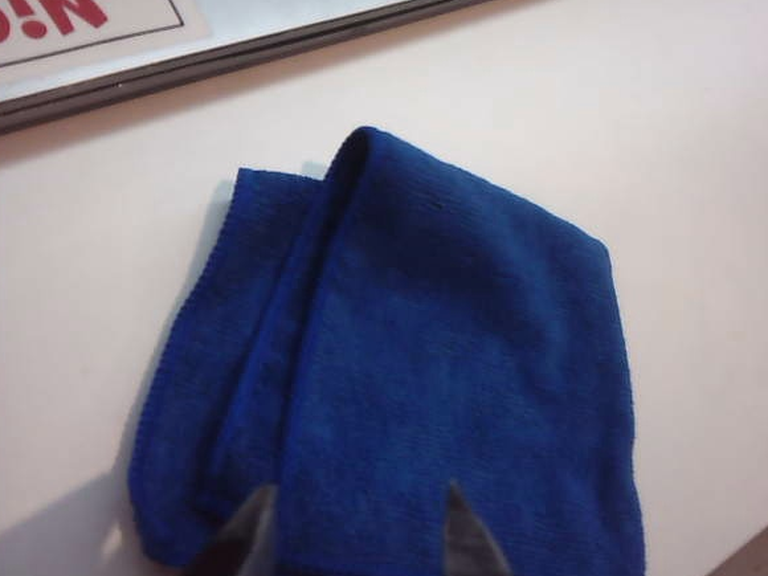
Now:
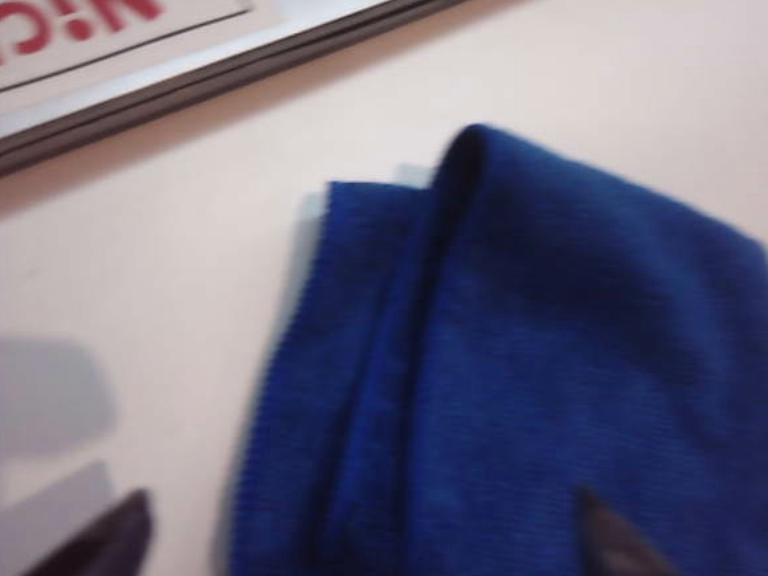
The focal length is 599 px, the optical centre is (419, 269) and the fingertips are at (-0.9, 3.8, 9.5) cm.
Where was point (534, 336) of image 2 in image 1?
[406, 305]
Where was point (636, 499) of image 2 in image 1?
[482, 441]
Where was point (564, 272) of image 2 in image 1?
[434, 252]
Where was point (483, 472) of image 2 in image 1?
[355, 413]
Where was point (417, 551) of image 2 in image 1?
[292, 470]
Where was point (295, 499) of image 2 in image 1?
[191, 430]
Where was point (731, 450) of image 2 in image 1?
[564, 404]
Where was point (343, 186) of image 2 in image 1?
[253, 172]
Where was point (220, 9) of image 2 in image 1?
[156, 22]
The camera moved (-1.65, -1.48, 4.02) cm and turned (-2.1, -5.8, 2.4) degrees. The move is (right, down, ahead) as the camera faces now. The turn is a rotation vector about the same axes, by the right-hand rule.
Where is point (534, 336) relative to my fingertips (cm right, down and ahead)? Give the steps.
In image 1: (406, 305)
Lens distortion: small
Corrected for the turn = (406, 305) rotated by (2.1, 5.8, -2.4) degrees = (468, 282)
Disparity in x = 468 - 534 = -66 px
Pixels from centre = 468 - 419 = 49 px
Depth = (focal length * move right - pixels from centre * move ahead) / disparity = (599 * (-1.65) - 49 * 4.02) / (-66) = (-988.35 - 196.98) / (-66) = -1185.33 / (-66) = 18.0 cm
Right of the camera = (x - centre x) * depth / focal length = (534 - 419) * 18.0 / 599 = 3.5 cm
Down from the camera = (y - centre y) * depth / focal length = (336 - 269) * 18.0 / 599 = 2.0 cm
From the fingertips = (right, down, depth) - fingertips = (3.5, 2.0, 18.0) - (-0.9, 3.8, 9.5) = (4.4, -1.8, 8.5) cm
Between the fingers? no
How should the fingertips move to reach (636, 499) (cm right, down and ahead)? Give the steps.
In image 1: (482, 441)
Lens distortion: small
Corrected for the turn = (482, 441) rotated by (2.1, 5.8, -2.4) degrees = (550, 416)
Disparity in x = 550 - 636 = -86 px
Pixels from centre = 550 - 419 = 131 px
Depth = (focal length * move right - pixels from centre * move ahead) / disparity = (599 * (-1.65) - 131 * 4.02) / (-86) = (-988.35 - 526.62) / (-86) = -1514.97 / (-86) = 17.6 cm
Right of the camera = (x - centre x) * depth / focal length = (636 - 419) * 17.6 / 599 = 6.4 cm
Down from the camera = (y - centre y) * depth / focal length = (499 - 269) * 17.6 / 599 = 6.8 cm
From the fingertips = (right, down, depth) - fingertips = (6.4, 6.8, 17.6) - (-0.9, 3.8, 9.5) = (7.3, 3.0, 8.1) cm
Between the fingers? no
